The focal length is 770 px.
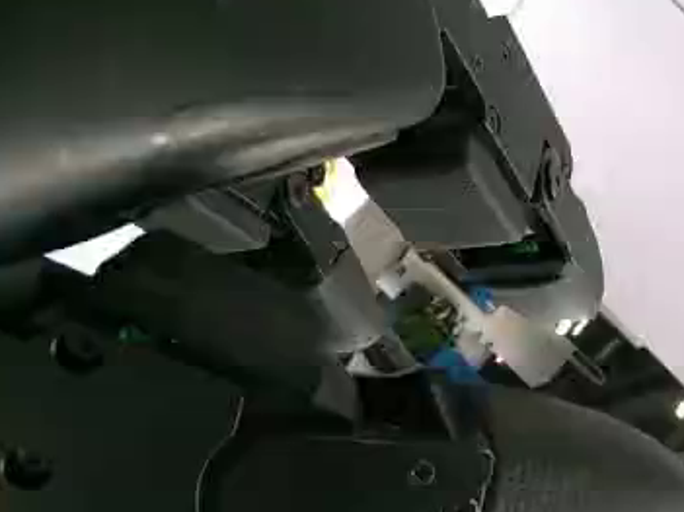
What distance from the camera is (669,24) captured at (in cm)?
59.0

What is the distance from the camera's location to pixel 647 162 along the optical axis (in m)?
0.679

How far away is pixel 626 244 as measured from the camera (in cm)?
75.9

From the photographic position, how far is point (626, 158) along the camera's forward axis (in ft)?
2.280

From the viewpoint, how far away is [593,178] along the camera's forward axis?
0.739 m
